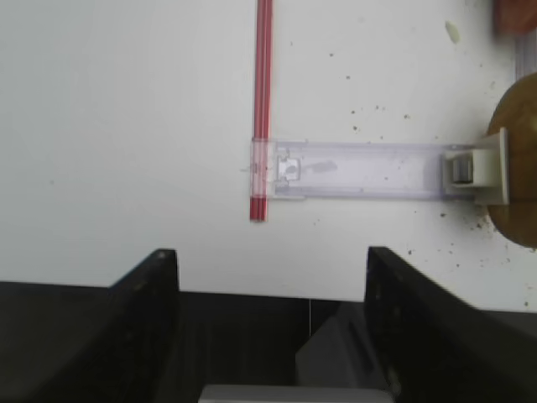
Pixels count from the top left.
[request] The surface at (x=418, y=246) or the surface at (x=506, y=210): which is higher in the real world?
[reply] The surface at (x=506, y=210).
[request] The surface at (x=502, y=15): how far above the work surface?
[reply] 1.5 centimeters.
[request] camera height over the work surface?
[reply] 27.0 centimeters.
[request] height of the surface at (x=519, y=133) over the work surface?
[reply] 5.4 centimeters.
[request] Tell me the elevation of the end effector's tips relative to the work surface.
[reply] 14.8 centimeters.
